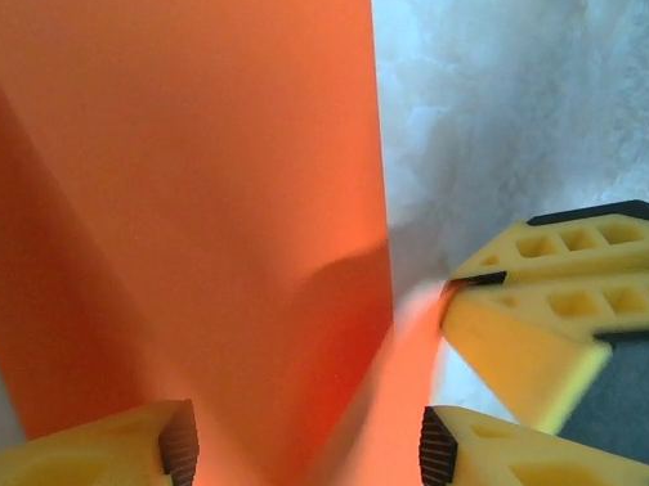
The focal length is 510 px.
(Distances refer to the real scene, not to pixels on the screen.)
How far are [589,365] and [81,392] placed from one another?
107 millimetres

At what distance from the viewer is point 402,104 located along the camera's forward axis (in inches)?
5.51

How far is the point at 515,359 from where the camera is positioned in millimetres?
128

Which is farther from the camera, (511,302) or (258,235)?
(511,302)

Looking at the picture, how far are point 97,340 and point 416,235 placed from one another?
100mm

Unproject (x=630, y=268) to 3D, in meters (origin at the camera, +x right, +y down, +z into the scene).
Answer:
(0.082, 0.007, 0.138)

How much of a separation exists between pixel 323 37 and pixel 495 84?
3.36 inches

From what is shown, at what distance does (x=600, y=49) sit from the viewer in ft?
0.80

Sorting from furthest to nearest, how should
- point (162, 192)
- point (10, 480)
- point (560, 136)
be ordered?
point (560, 136) → point (162, 192) → point (10, 480)

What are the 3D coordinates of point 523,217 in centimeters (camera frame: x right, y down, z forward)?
(8.3, -1.1, 21.5)

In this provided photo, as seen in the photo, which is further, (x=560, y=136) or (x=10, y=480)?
(x=560, y=136)

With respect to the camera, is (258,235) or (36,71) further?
(258,235)

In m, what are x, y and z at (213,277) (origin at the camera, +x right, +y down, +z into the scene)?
(-0.023, 0.007, 0.105)

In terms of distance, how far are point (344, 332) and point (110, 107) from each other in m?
0.09

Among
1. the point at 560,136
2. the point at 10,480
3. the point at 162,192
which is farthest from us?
the point at 560,136

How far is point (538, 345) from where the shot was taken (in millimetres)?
123

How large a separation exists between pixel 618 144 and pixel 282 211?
25.8cm

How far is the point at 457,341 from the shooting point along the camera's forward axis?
143 millimetres

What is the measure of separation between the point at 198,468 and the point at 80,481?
4.5 centimetres

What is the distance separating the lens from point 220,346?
110 millimetres

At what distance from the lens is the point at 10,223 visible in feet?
0.25

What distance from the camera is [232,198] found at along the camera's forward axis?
4.11 inches

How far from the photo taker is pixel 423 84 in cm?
14.5
